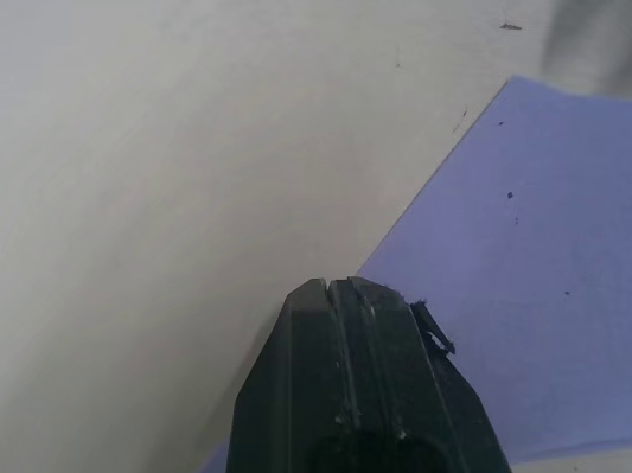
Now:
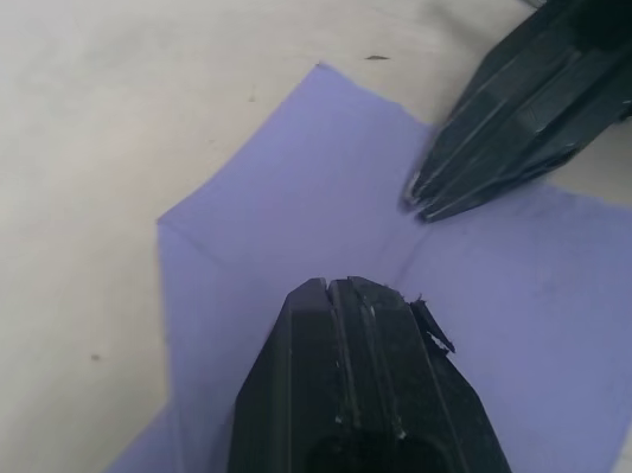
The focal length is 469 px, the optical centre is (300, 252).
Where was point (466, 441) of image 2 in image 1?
on the gripper
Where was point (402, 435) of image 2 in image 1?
on the gripper
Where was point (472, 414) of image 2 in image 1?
on the gripper
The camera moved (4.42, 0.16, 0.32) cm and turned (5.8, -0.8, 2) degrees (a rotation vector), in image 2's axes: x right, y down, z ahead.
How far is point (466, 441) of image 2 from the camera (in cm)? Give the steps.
In image 1: it moves with the camera, so can't triangulate
Depth ≈ 5.8 cm
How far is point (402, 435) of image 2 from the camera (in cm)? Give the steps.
In image 1: it moves with the camera, so can't triangulate
Depth ≈ 5.6 cm
